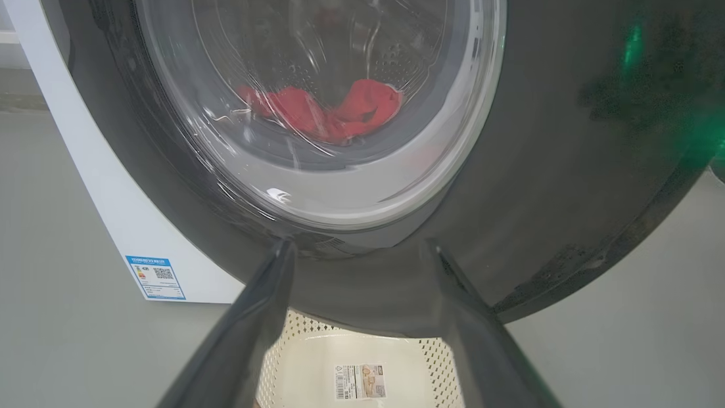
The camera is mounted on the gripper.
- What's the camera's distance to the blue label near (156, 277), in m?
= 0.514
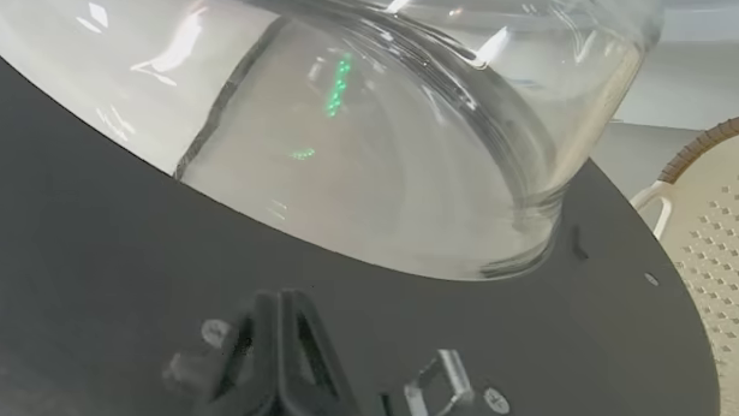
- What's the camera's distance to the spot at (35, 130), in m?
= 0.120
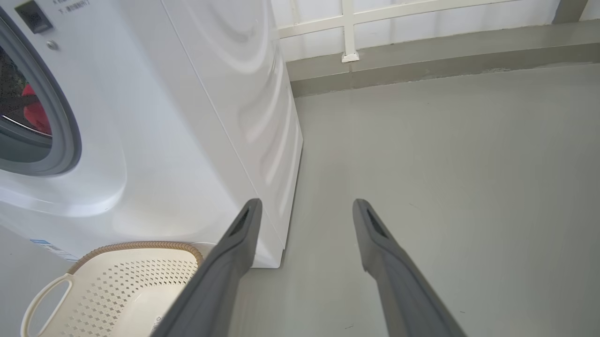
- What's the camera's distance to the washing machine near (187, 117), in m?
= 0.223
